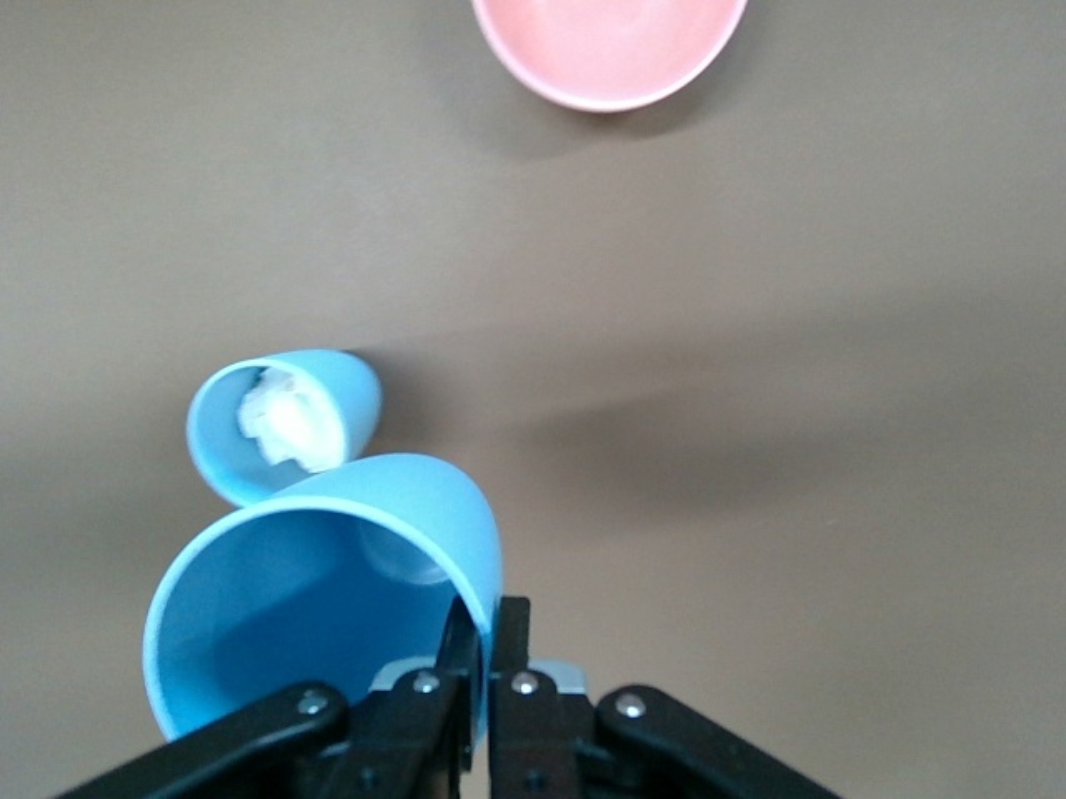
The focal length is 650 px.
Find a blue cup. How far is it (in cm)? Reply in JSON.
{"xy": [320, 392], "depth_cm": 31.1}
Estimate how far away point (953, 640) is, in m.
0.435
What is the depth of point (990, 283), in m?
0.382
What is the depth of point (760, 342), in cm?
39.6
